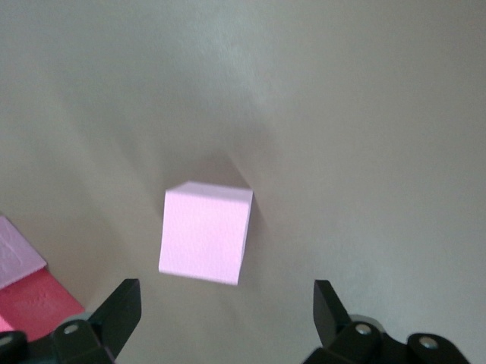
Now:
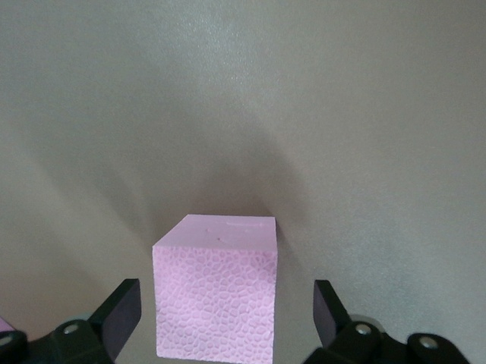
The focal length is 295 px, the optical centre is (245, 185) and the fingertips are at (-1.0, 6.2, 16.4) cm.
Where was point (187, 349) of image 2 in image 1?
[180, 266]
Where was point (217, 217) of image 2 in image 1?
[210, 185]
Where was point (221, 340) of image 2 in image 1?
[204, 262]
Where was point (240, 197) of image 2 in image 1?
[229, 173]
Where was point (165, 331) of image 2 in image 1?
[167, 253]
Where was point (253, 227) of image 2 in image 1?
[235, 193]
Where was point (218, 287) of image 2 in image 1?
[207, 225]
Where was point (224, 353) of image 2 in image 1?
[205, 271]
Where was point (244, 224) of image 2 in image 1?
[229, 191]
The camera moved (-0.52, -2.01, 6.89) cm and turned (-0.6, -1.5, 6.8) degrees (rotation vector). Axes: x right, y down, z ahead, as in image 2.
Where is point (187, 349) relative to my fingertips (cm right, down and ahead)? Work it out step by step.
Same point in image 1: (180, 266)
Lens distortion: small
Without the rotation = (180, 266) rotated by (0.6, 1.5, -6.8) degrees = (198, 269)
Parallax in y = 269 - 349 = -80 px
Pixels from centre = 269 - 185 = 84 px
Depth = (focal length · move down - pixels from centre · move ahead) / parallax = (295 · (-2.01) - 84 · 6.89) / (-80) = (-592.95 - 578.76) / (-80) = -1171.71 / (-80) = 14.6 cm
Right of the camera = (x - centre x) · depth / focal length = (187 - 245) · 14.6 / 295 = -2.9 cm
Down from the camera = (y - centre y) · depth / focal length = (349 - 185) · 14.6 / 295 = 8.1 cm
Offset = (right, down, depth) - fingertips = (-2.9, 8.1, 14.6) - (-1.0, 6.2, 16.4) = (-1.9, 1.9, -1.8) cm
Between the fingers? maybe
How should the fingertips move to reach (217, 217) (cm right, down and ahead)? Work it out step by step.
Same point in image 1: (210, 185)
Lens distortion: small
Without the rotation = (210, 185) rotated by (0.6, 1.5, -6.8) degrees = (218, 186)
Parallax in y = 186 - 217 = -31 px
Pixels from centre = 186 - 185 = 1 px
Depth = (focal length · move down - pixels from centre · move ahead) / parallax = (295 · (-2.01) - 1 · 6.89) / (-31) = (-592.95 - 6.89) / (-31) = -599.84 / (-31) = 19.3 cm
Right of the camera = (x - centre x) · depth / focal length = (217 - 245) · 19.3 / 295 = -1.8 cm
Down from the camera = (y - centre y) · depth / focal length = (217 - 185) · 19.3 / 295 = 2.1 cm
Offset = (right, down, depth) - fingertips = (-1.8, 2.1, 19.3) - (-1.0, 6.2, 16.4) = (-0.8, -4.1, 2.9) cm
Between the fingers? no
